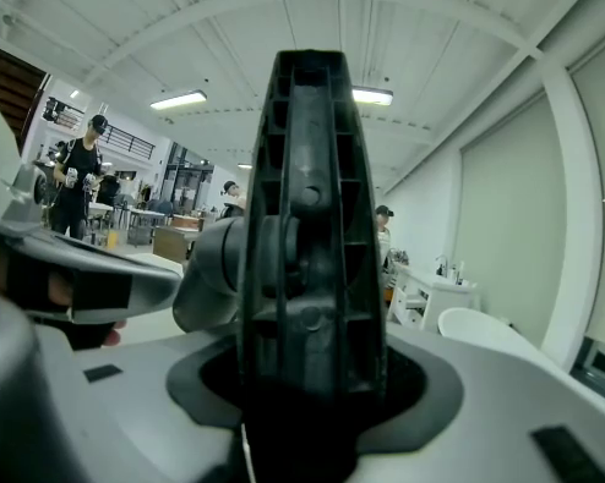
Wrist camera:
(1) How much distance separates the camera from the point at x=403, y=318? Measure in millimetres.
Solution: 1862mm
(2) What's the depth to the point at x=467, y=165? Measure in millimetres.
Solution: 1830mm
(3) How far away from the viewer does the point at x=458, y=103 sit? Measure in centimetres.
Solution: 147.7cm
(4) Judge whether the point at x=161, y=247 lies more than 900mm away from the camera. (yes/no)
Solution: yes
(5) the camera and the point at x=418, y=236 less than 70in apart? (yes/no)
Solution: no
